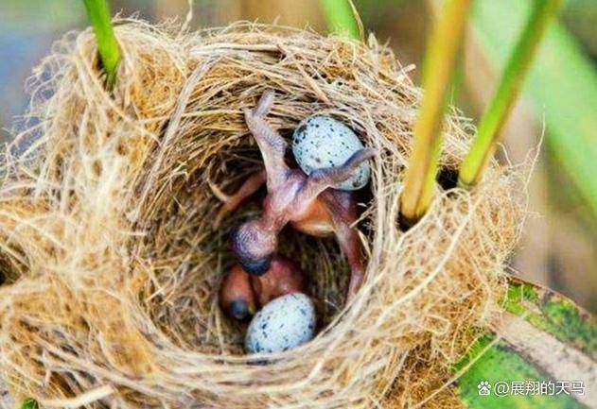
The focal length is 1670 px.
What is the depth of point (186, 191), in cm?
36.0
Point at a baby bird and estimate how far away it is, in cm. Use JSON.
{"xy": [294, 202], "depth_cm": 34.6}
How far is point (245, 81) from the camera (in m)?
0.347
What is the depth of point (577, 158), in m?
0.320
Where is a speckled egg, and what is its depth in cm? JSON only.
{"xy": [328, 148], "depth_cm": 34.0}
